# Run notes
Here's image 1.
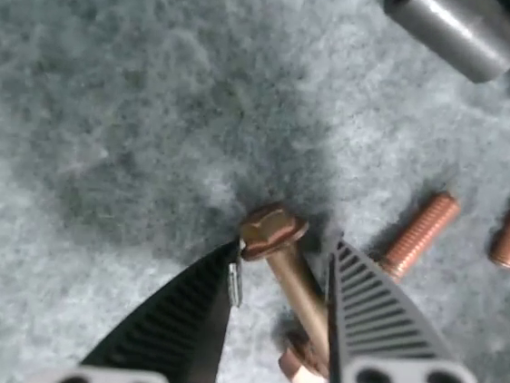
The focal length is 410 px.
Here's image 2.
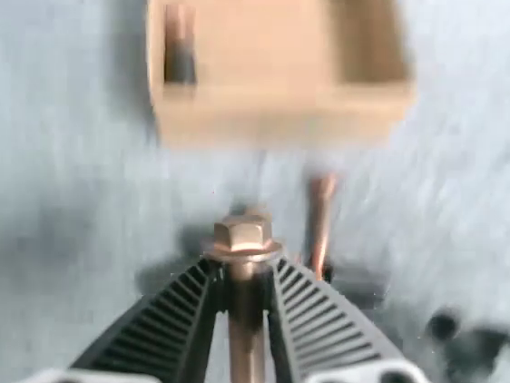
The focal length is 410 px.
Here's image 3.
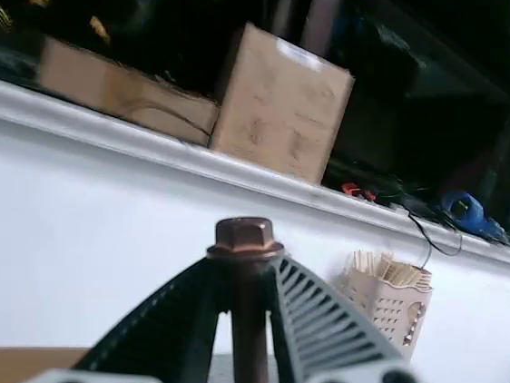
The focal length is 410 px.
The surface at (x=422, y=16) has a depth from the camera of 90.1 cm.
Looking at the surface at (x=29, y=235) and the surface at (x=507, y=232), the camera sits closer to the surface at (x=29, y=235).
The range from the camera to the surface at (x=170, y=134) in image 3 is 47.2 cm.
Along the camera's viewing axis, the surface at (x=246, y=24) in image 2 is 28.9 cm out.
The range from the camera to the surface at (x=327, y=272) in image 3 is 66.7 cm.
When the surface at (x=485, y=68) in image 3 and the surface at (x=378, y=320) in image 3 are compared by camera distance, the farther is the surface at (x=485, y=68) in image 3.
